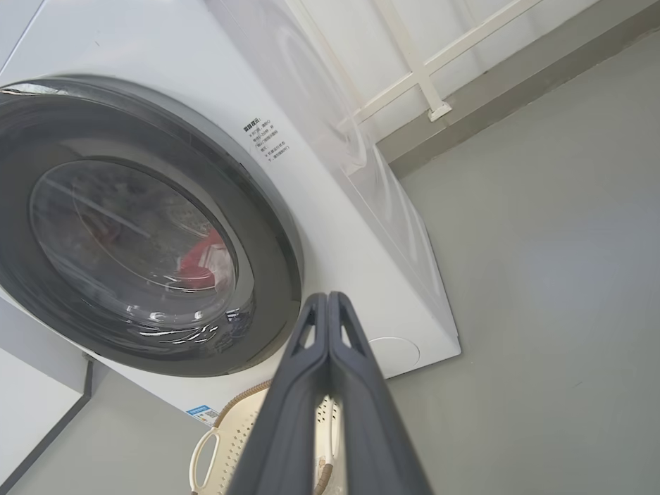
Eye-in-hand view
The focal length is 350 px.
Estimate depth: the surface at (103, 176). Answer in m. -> 0.412
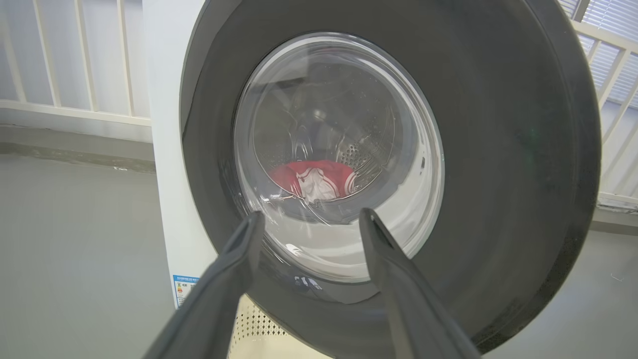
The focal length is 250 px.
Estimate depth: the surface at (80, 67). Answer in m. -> 0.896
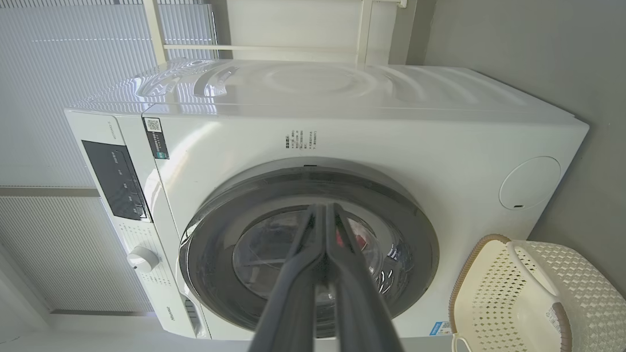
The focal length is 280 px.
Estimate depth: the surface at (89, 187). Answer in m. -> 1.253
